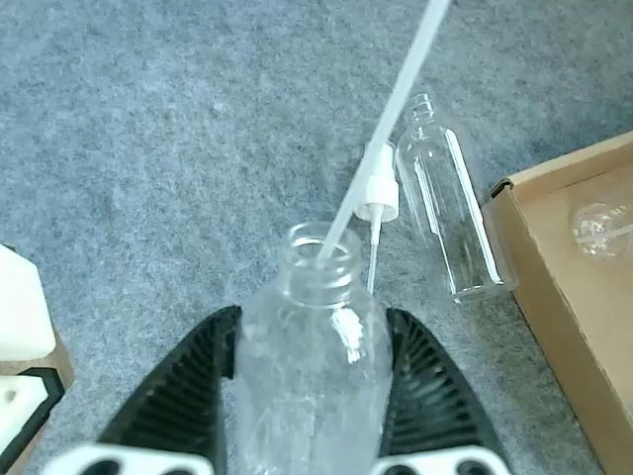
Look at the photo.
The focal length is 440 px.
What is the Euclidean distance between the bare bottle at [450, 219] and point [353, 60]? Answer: 4.5 inches
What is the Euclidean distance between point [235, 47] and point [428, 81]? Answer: 4.7 inches
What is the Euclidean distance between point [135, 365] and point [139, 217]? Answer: 2.9 inches
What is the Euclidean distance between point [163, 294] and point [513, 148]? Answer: 8.4 inches
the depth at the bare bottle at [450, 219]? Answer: 9.7 inches
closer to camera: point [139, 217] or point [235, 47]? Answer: point [139, 217]
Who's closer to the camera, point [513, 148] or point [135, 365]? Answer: point [135, 365]
